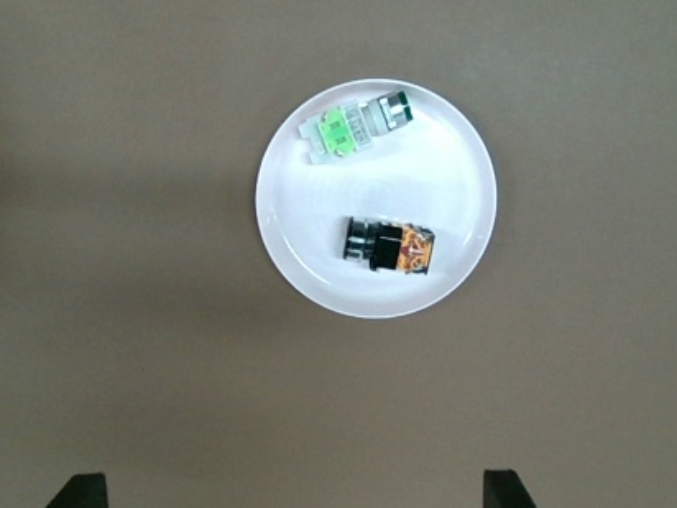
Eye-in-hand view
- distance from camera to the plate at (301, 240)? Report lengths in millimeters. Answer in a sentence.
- The depth of the plate at (301, 240) is 510 millimeters.
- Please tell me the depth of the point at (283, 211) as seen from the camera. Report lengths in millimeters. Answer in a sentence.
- The camera's distance to the point at (283, 211) comes out to 504 millimeters.
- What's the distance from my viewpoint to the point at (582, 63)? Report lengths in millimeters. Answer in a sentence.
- The point at (582, 63) lies at roughly 478 millimeters from the camera.
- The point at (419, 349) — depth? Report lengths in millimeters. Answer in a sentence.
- The camera is separated from the point at (419, 349) by 529 millimeters.
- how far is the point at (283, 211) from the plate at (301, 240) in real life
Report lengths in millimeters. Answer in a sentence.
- The distance separating the plate at (301, 240) and the point at (283, 211) is roughly 28 millimeters.
